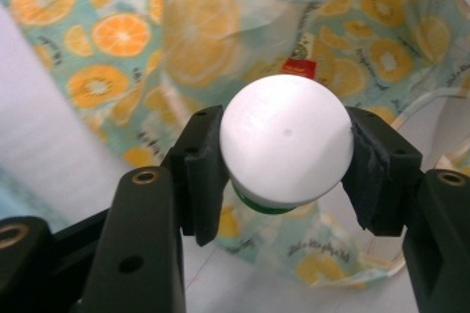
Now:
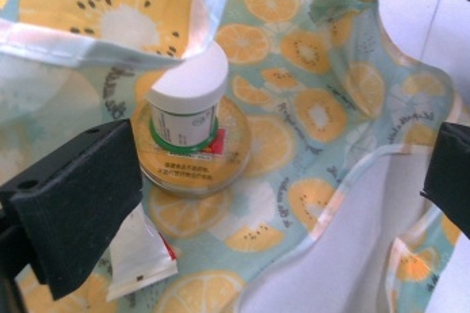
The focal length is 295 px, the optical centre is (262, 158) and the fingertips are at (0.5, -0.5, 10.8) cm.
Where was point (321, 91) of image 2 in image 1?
[392, 41]
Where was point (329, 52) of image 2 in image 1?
[404, 6]
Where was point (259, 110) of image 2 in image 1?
[340, 53]
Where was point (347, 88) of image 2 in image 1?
[416, 38]
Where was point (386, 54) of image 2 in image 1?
[456, 9]
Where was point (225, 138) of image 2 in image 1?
[316, 68]
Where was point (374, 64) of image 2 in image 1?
[444, 17]
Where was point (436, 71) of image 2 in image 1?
out of view
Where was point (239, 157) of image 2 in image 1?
[326, 82]
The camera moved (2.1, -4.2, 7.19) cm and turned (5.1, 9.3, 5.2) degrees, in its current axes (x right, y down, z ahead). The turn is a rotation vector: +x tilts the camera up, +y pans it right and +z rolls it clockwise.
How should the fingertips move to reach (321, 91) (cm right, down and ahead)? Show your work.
Same point in image 1: (392, 41)
Lens distortion: small
Corrected for the turn = (392, 41) rotated by (-5.1, -9.3, -5.2) degrees = (326, 67)
Shift in y = 67 - 91 = -24 px
Pixels from centre = 67 - 158 = -91 px
Depth = (focal length * move down - pixels from centre * move ahead) / shift = (295 * (-4.2) - (-91) * 7.19) / (-24) = (-1239 - (-654.29)) / (-24) = -584.71 / (-24) = 24.4 cm
Right of the camera = (x - centre x) * depth / focal length = (321 - 262) * 24.4 / 295 = 4.9 cm
Down from the camera = (y - centre y) * depth / focal length = (91 - 158) * 24.4 / 295 = -5.5 cm
From the fingertips = (right, down, depth) - fingertips = (4.9, -5.5, 24.4) - (0.5, -0.5, 10.8) = (4.4, -5.0, 13.6) cm
Is that point where the fingertips would close? no
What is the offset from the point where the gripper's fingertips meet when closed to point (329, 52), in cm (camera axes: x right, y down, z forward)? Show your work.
Same point in image 1: (404, 6)
Lens distortion: small
Corrected for the turn = (404, 6) rotated by (-5.1, -9.3, -5.2) degrees = (333, 36)
Shift in y = 36 - 52 = -16 px
Pixels from centre = 36 - 158 = -122 px
Depth = (focal length * move down - pixels from centre * move ahead) / shift = (295 * (-4.2) - (-122) * 7.19) / (-16) = (-1239 - (-877.18)) / (-16) = -361.82 / (-16) = 22.6 cm
Right of the camera = (x - centre x) * depth / focal length = (329 - 262) * 22.6 / 295 = 5.1 cm
Down from the camera = (y - centre y) * depth / focal length = (52 - 158) * 22.6 / 295 = -8.1 cm
From the fingertips = (right, down, depth) - fingertips = (5.1, -8.1, 22.6) - (0.5, -0.5, 10.8) = (4.6, -7.6, 11.8) cm
Is that point where the fingertips would close? no
